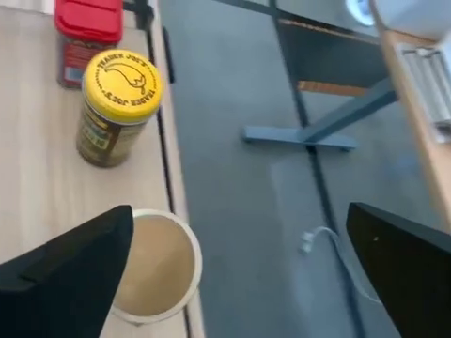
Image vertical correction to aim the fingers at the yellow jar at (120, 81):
Up.
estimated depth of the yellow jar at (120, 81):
19 cm.
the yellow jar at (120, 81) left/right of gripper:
Left.
